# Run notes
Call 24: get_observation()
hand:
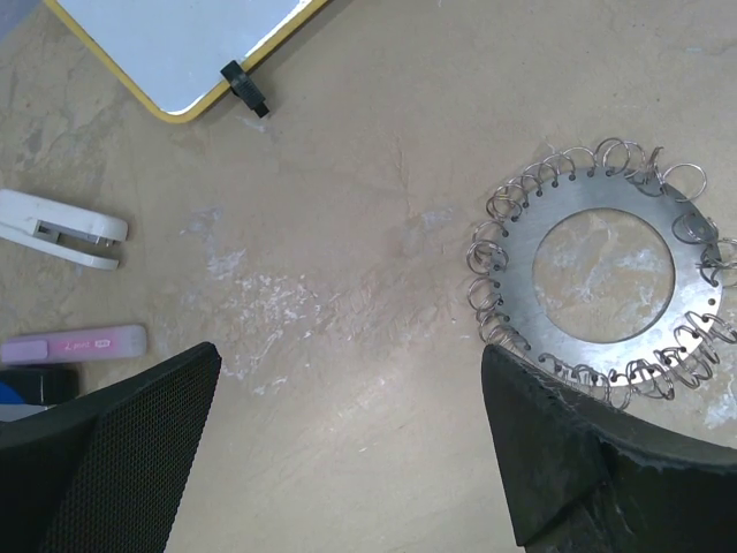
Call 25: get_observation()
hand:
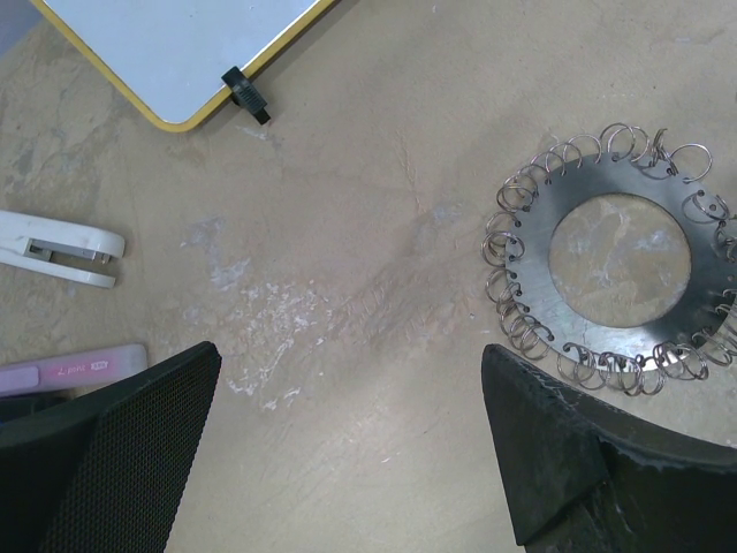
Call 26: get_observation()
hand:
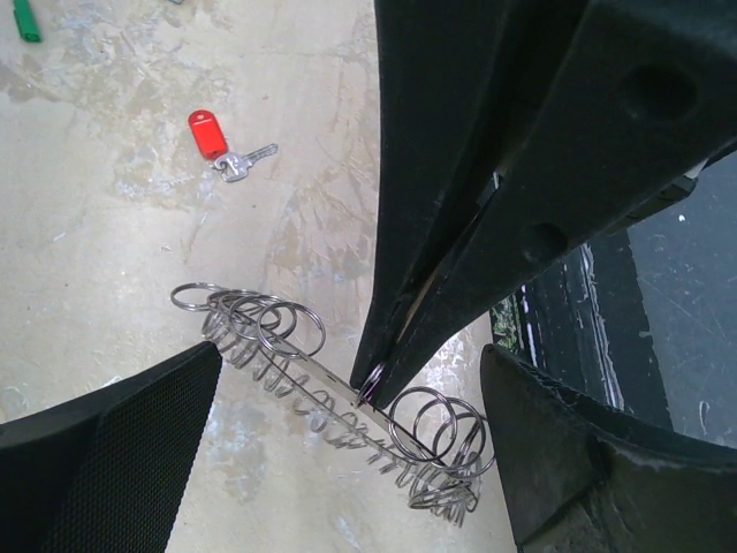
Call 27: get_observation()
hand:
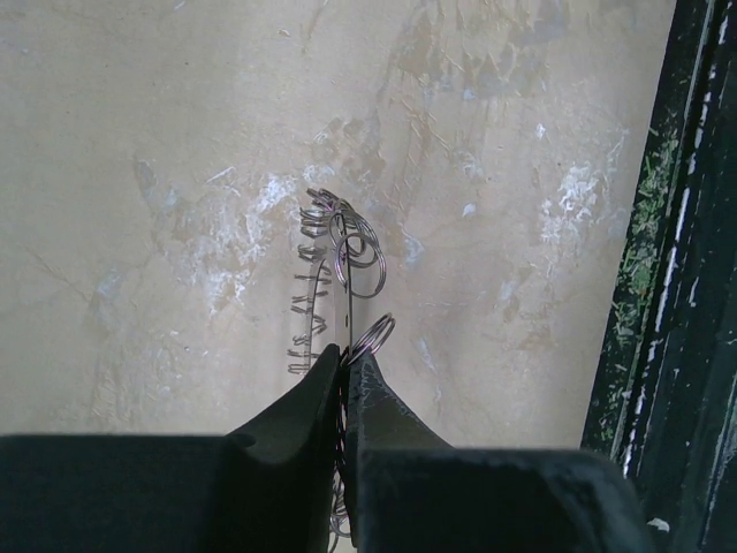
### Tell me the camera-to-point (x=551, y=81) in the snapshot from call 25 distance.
Approximately 304 millimeters.

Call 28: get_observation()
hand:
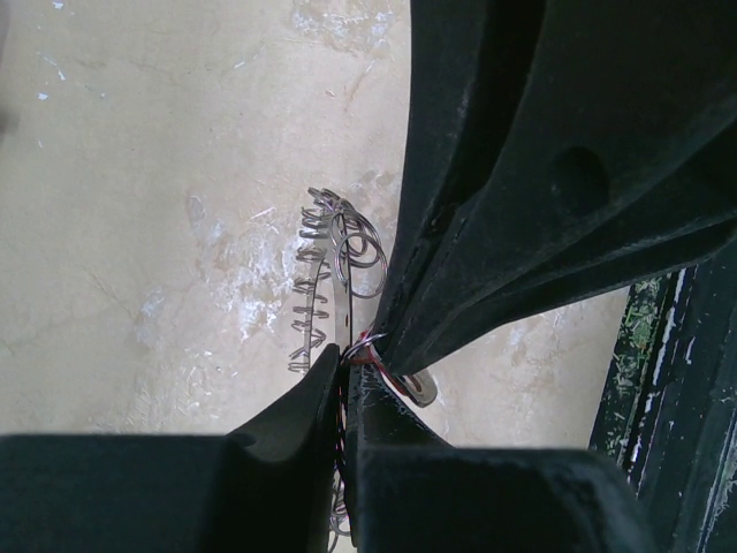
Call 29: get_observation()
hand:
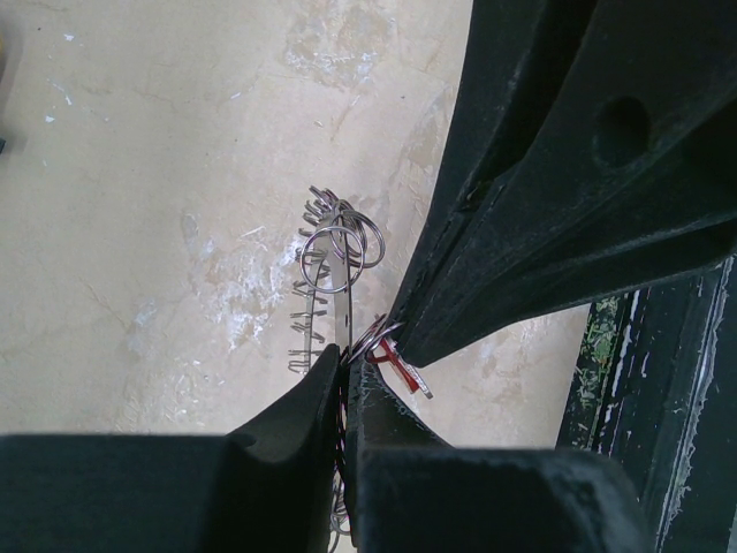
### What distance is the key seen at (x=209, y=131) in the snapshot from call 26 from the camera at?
It's 365 millimeters away.

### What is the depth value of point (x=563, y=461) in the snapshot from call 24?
Roughly 86 millimeters.

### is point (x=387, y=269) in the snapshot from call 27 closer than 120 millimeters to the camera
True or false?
false

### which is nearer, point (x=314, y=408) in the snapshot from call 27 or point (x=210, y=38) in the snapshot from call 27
Point (x=314, y=408) in the snapshot from call 27 is closer to the camera.

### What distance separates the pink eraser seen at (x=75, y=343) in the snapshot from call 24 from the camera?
It's about 333 millimeters away.

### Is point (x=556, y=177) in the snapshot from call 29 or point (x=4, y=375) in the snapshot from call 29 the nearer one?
Pretty sure it's point (x=556, y=177) in the snapshot from call 29.

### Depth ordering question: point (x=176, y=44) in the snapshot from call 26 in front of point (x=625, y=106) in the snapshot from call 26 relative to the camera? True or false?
false

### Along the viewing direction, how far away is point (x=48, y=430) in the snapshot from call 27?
I'd estimate 318 millimeters.

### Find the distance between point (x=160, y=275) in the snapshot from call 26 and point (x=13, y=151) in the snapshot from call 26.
Just about 149 millimeters.

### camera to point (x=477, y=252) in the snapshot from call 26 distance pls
Point (x=477, y=252) in the snapshot from call 26 sits about 86 millimeters away.

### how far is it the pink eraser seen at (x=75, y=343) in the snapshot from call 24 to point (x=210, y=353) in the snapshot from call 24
Looks like 261 millimeters.

